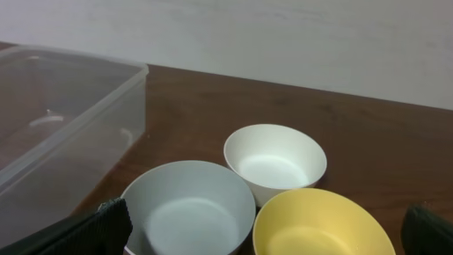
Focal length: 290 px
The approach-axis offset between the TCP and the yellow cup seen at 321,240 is 0.143 m.
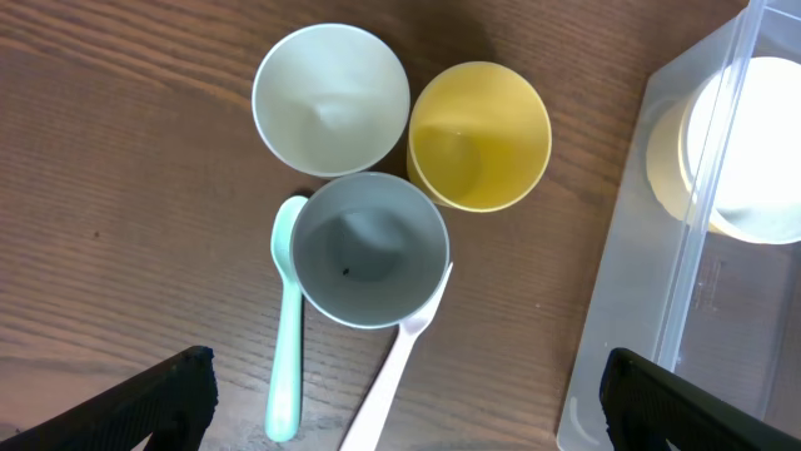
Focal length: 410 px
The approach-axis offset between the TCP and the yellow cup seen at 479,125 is 0.204 m.
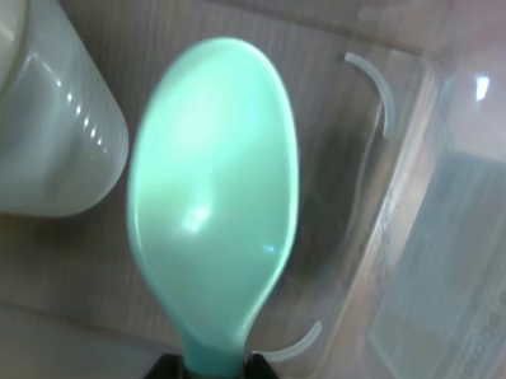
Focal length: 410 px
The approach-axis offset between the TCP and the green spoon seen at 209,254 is 0.017 m.
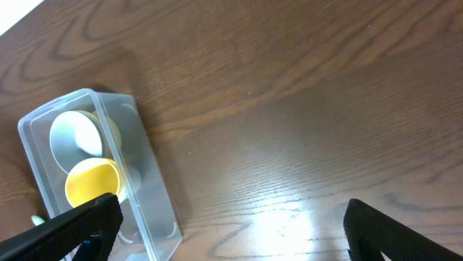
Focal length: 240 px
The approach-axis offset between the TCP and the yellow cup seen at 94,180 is 0.224 m.
